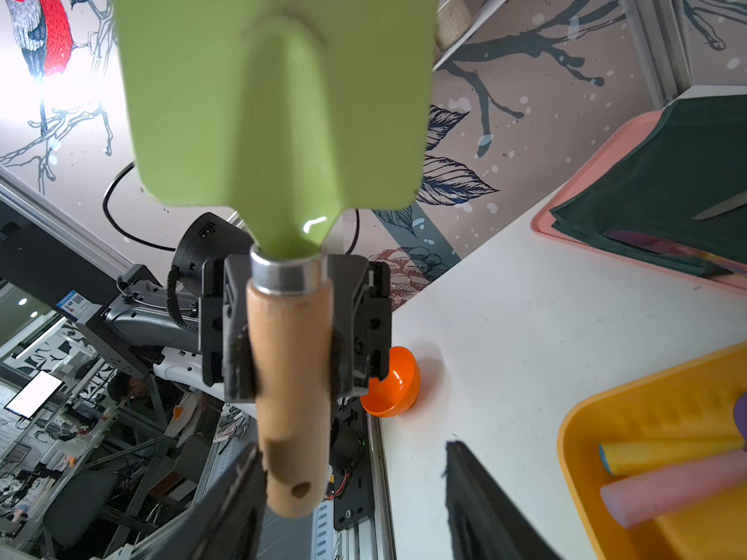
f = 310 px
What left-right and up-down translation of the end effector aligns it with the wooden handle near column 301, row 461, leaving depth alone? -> Jog 1.6 centimetres to the left and 0.5 centimetres down.
